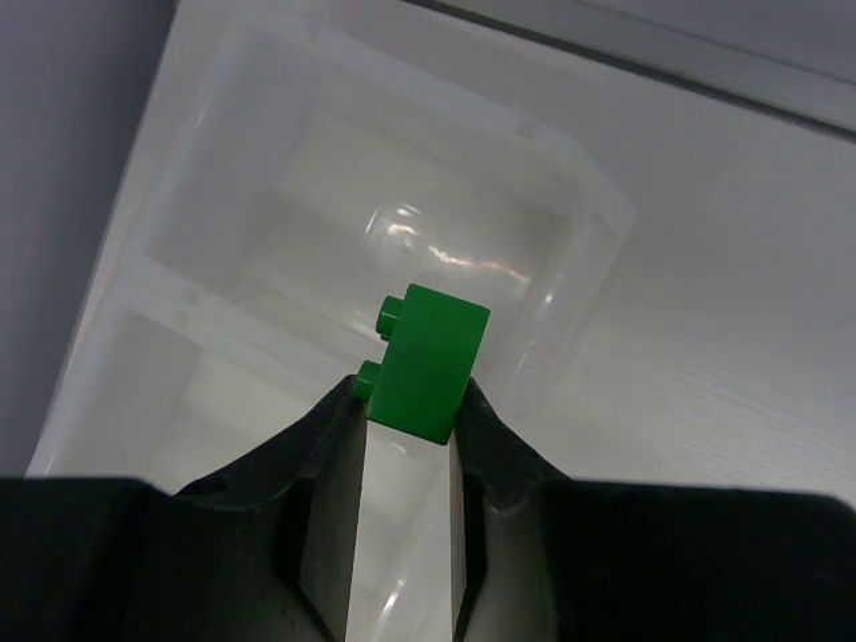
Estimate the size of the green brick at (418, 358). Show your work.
Physical size ≈ 3.4 cm
Opposite edges: (395, 429), (441, 293)
Size in the image = sqrt((441 - 395)^2 + (429 - 293)^2) = 144 px
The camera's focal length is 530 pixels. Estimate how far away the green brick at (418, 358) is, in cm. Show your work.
Distance = focal length * physical size / size in the image = 530 * 3.4 / 144 = 12.5 cm
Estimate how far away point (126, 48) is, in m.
0.302
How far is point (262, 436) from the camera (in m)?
0.281
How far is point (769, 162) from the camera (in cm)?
24.5
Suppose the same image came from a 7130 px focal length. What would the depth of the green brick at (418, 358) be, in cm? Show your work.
Distance = focal length * physical size / size in the image = 7130 * 3.4 / 144 = 168.3 cm
